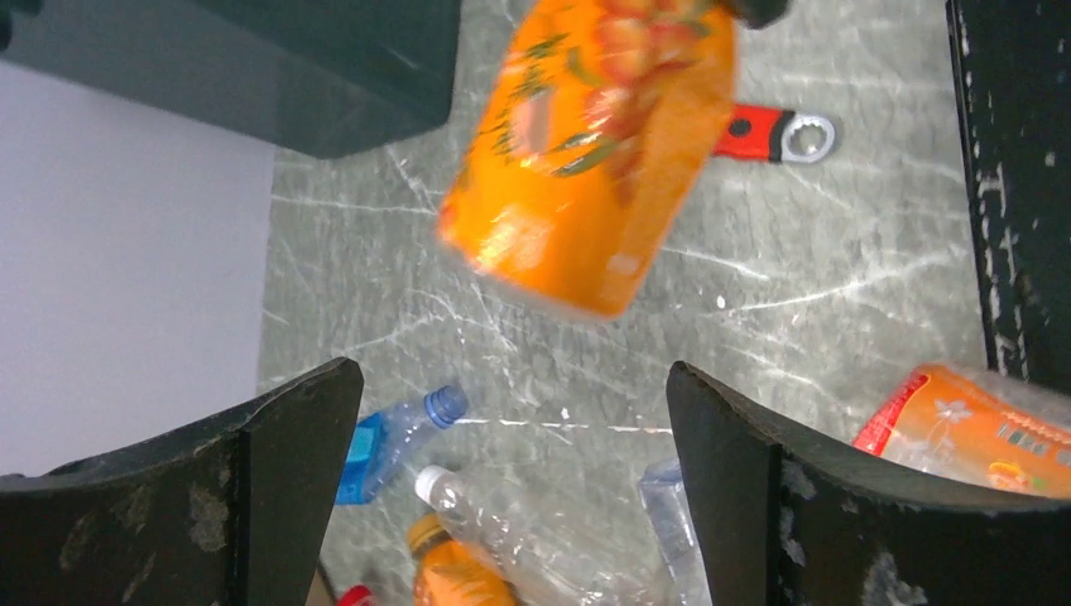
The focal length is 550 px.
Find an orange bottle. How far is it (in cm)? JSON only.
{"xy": [604, 123], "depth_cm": 12.4}
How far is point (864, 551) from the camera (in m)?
0.061
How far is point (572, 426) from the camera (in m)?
0.410
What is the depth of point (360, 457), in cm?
49.3
